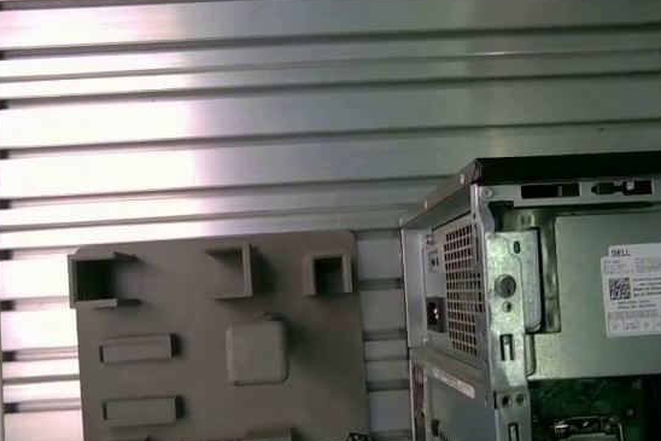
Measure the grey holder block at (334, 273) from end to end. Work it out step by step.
Physical size ≈ 3.4 cm
Edge pixels: (303, 273), (351, 273)
Apparent size = 351 - 303 = 48 px
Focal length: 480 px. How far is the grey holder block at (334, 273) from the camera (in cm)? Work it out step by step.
Depth = focal length × physical size / apparent size = 480 × 3.4 / 48 = 34.0 cm
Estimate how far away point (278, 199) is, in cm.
37.9
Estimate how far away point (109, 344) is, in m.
0.354
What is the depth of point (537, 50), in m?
0.388
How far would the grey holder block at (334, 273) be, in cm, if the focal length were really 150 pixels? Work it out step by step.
Depth = focal length × physical size / apparent size = 150 × 3.4 / 48 = 10.6 cm
